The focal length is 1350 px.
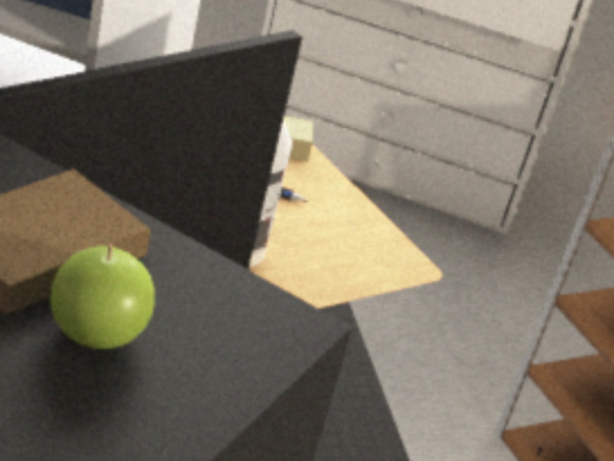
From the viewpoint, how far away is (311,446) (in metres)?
0.91

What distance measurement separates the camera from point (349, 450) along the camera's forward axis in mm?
1227

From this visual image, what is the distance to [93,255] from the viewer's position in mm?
777

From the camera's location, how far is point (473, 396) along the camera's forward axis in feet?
9.16

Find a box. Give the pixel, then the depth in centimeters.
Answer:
[32, 237], 83.2 centimeters
